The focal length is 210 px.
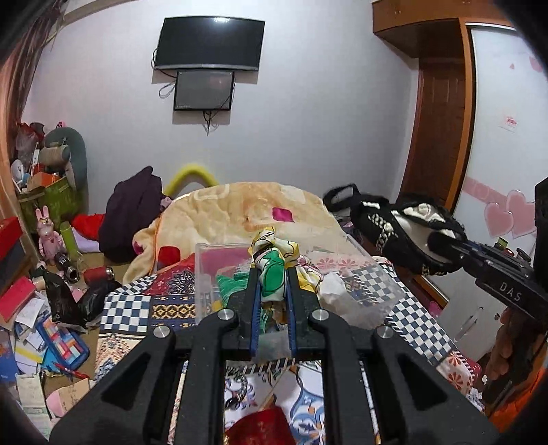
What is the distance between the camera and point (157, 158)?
131.1cm

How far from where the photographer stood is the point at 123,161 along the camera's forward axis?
3.989ft

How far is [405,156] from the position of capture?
1959mm

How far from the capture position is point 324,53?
1282 millimetres

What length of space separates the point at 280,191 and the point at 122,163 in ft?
4.048

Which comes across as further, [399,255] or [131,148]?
[131,148]

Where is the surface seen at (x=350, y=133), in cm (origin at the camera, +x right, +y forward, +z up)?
(68.0, 169.4, 78.7)

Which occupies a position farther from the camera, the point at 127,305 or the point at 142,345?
the point at 127,305

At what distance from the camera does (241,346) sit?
63 mm

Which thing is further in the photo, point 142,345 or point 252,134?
point 252,134

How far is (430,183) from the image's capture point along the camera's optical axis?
166.6 centimetres

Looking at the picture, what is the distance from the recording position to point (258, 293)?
98mm

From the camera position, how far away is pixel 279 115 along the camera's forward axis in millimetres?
1453

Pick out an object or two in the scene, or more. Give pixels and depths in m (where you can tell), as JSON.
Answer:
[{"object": "clear plastic bin", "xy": [205, 274]}, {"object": "limp yellow-green-white printed cloth", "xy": [272, 263], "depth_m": 0.120}]

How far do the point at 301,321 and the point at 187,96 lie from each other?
1483mm

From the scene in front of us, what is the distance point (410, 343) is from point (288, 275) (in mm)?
279

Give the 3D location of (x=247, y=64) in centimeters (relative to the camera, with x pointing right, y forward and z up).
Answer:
(-18.3, 114.2, 107.6)

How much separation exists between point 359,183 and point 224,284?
201.8 cm
